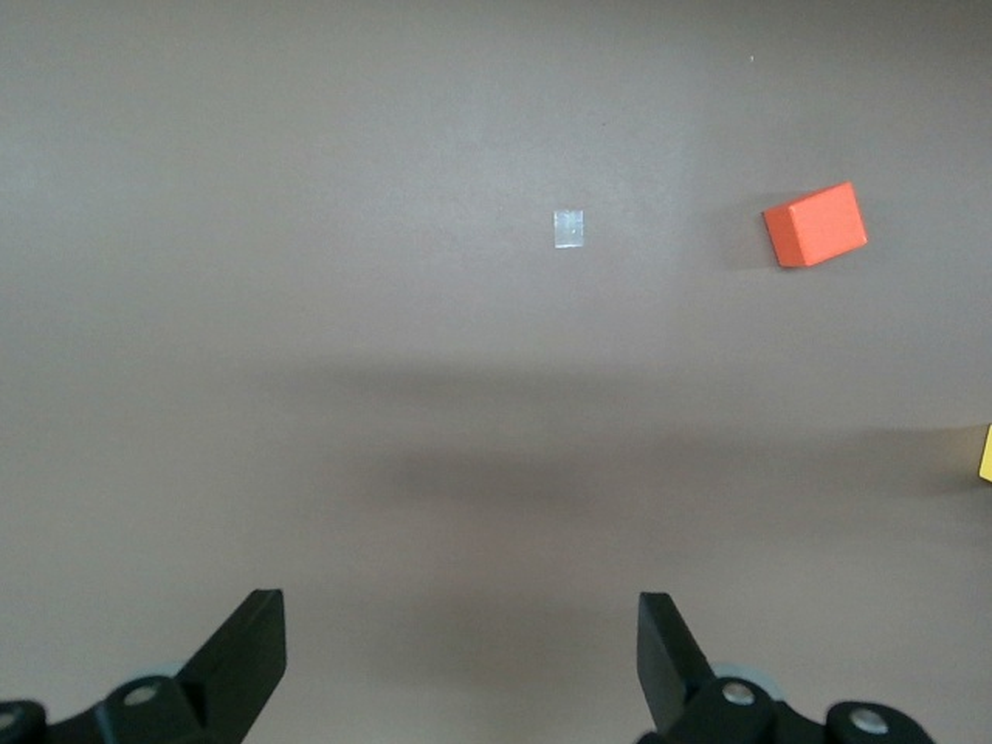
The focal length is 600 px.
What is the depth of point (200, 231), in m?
0.504
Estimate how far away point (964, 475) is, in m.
0.534
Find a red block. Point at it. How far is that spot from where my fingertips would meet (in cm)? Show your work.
Where the fingertips would meet: at (463, 605), depth ≈ 16.4 cm
Red block: at (817, 225), depth ≈ 45.2 cm
Ahead = object depth - fingertip depth = 45.2 - 16.4 = 28.8 cm
Right of the fingertips ≈ 25.0 cm
Down from the fingertips ≈ -17.8 cm
Total distance = √(ahead² + right² + down²) = √(28.8² + 25.0² + (-17.8)²) = 42.1 cm
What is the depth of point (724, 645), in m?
0.568
